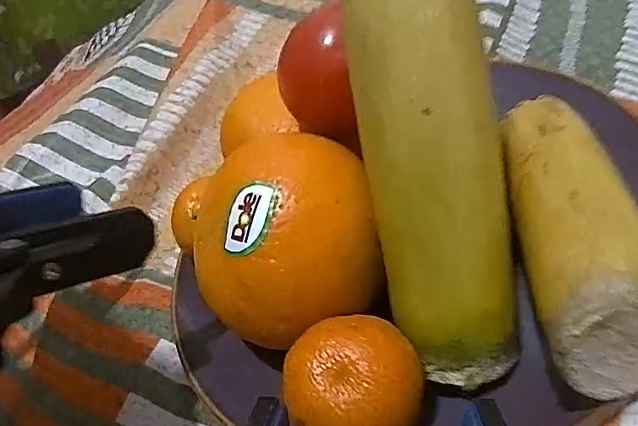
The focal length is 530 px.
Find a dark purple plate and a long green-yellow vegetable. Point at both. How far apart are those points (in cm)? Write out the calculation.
Dark purple plate: at (548, 420), depth ~ 12.8 cm
Long green-yellow vegetable: at (412, 30), depth ~ 11.2 cm
Offset in the image plane ~ 10.2 cm
Depth offset = 12.8 - 11.2 = 1.6 cm
Total distance = sqrt(offset in the image plane**2 + depth offset**2) = sqrt(10.2**2 + 1.6**2) = 10.3 cm
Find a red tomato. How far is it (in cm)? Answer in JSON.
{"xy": [313, 68], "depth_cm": 15.0}
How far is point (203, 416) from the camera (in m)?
0.166
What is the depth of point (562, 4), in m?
0.276
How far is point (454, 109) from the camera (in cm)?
11.9
